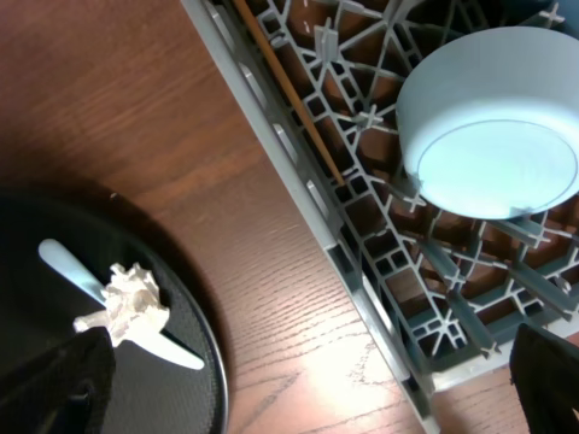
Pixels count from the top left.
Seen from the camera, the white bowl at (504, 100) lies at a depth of 18.3 cm.
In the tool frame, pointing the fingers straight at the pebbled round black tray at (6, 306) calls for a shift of 27.9 cm to the left and 15.1 cm down.
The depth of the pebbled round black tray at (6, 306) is 35.2 cm.
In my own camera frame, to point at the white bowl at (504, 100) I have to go up.
